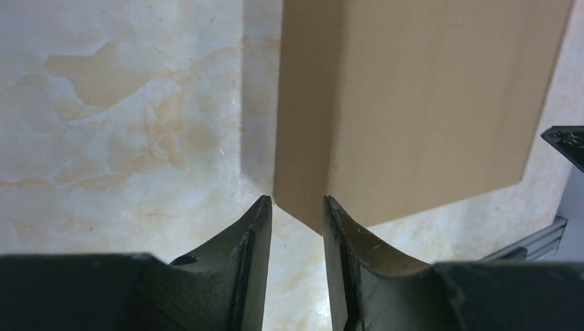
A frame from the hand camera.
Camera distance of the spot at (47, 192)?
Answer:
That's 148 mm.
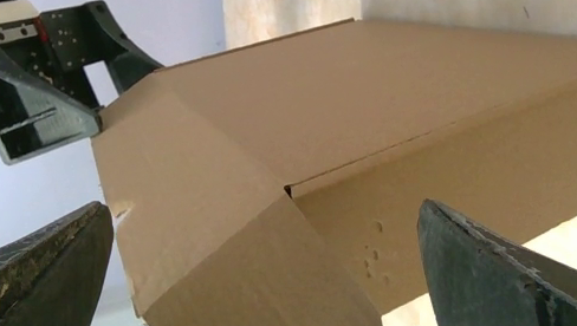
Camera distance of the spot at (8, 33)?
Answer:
That's 375 mm.
